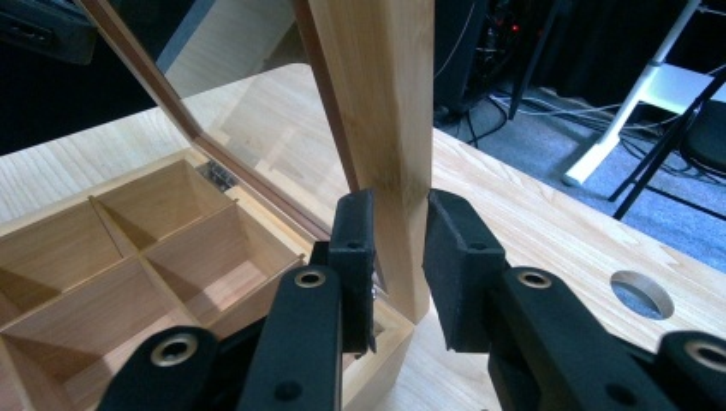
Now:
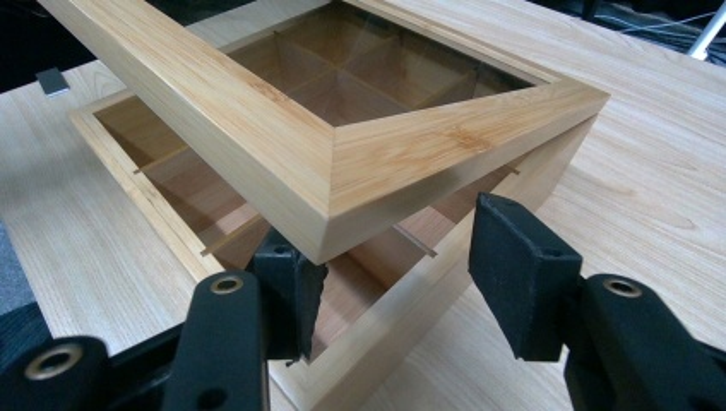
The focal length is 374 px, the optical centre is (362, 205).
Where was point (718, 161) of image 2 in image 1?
hidden
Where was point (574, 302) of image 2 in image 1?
on the gripper
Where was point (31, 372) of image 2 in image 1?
on the gripper
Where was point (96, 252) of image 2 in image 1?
out of view
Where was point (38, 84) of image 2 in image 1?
out of view
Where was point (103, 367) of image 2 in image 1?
on the gripper
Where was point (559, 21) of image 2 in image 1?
[448, 147]
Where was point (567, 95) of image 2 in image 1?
hidden
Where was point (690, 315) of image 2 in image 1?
out of view
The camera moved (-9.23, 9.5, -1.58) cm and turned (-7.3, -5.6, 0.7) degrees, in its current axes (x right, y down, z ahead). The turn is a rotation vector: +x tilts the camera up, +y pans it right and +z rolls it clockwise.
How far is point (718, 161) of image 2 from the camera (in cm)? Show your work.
Same point in image 1: hidden, so can't triangulate
Estimated depth ≈ 30.1 cm
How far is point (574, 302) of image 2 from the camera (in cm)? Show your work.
Same point in image 1: it moves with the camera, so can't triangulate
Estimated depth ≈ 7.0 cm
